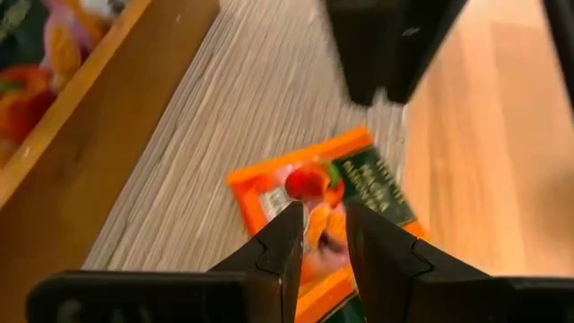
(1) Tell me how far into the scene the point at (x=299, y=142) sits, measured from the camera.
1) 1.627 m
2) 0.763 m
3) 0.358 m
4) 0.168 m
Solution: 4)
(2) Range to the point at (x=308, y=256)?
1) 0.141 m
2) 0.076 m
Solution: 1)
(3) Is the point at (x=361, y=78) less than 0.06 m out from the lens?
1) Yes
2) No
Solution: 2)
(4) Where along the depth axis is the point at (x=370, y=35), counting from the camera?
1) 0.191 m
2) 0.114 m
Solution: 2)
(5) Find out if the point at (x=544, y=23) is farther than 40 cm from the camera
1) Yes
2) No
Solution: 2)
